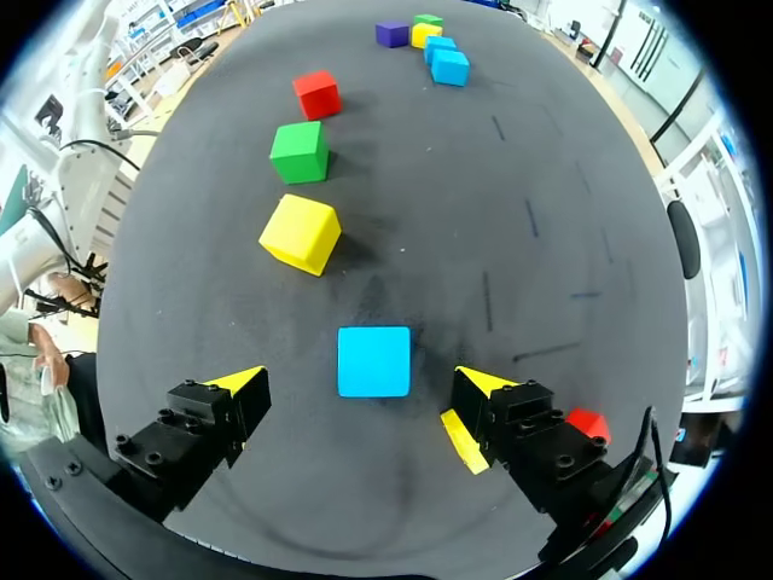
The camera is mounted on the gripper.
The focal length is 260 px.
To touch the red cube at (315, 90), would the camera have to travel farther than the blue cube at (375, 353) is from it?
Yes.
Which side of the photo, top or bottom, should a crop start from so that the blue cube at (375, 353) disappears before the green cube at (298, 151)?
Bottom.
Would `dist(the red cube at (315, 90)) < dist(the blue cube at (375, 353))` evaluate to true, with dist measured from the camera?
No.
